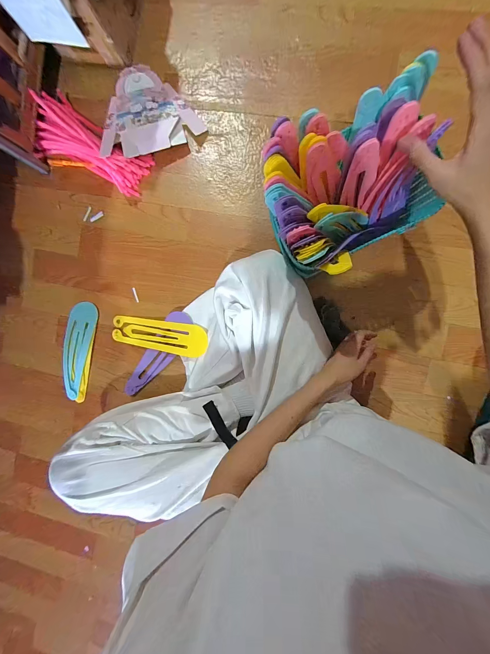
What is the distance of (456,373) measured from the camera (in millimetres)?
556

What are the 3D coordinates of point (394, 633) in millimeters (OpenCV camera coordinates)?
(93, 190, 156)

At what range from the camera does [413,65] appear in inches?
13.05

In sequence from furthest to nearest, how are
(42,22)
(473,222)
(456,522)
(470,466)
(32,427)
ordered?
(32,427)
(42,22)
(473,222)
(470,466)
(456,522)

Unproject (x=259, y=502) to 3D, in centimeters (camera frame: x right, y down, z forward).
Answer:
(1.6, 19.6, 28.2)

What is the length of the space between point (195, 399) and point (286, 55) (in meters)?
0.807

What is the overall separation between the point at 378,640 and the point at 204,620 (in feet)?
0.414

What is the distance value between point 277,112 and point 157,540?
0.801 meters

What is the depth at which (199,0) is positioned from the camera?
1.917ft

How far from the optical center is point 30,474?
2.593ft

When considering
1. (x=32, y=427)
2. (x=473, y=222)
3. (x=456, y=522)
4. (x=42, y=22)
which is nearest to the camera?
(x=456, y=522)

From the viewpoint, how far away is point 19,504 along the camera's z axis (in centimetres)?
79.2

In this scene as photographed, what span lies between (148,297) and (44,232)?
33.1 centimetres

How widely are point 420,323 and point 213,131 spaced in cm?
65.4

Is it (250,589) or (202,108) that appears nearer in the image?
(250,589)

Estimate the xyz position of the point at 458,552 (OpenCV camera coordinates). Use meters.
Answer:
(0.157, 0.166, 0.186)

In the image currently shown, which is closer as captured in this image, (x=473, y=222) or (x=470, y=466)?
(x=470, y=466)

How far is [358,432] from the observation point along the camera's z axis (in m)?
0.366

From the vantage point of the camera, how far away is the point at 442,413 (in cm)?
56.2

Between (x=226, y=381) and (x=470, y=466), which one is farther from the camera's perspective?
(x=226, y=381)

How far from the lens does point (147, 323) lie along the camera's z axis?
2.133 ft

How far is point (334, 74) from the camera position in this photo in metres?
0.548

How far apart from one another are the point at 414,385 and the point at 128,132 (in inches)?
34.82
